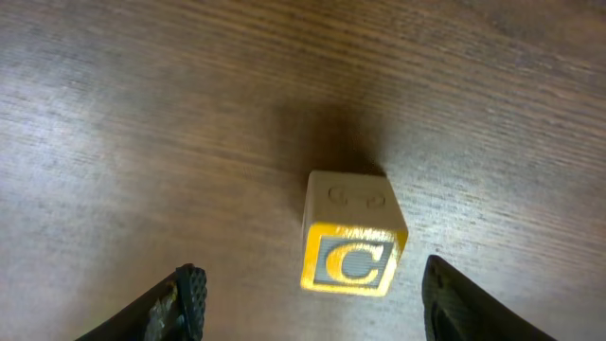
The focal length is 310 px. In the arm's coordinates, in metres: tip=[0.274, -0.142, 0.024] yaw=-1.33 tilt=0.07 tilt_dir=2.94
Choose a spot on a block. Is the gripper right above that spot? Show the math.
Block: pixel (354, 225)
Spot straight below the gripper: (301, 267)
Offset right in the image ≈ 0.016 m
Offset up in the image ≈ 0.018 m
Image right, in the arm's axes = (cos(yaw), sin(yaw)) = (cos(-1.33), sin(-1.33)) = (0.238, -0.971)
Image up, in the arm's axes = (-sin(yaw), cos(yaw)) = (0.971, 0.238)
Move = offset right · image right + offset up · image up = 0.016 · (0.238, -0.971) + 0.018 · (0.971, 0.238) = (0.021, -0.011) m
New position = tip + move = (0.274, -0.142) + (0.021, -0.011) = (0.295, -0.153) m
Length of the move = √(0.021² + (-0.011)²) = 0.024 m
Lined up (within 0.02 m)? 0.024 ≥ 0.02, so no
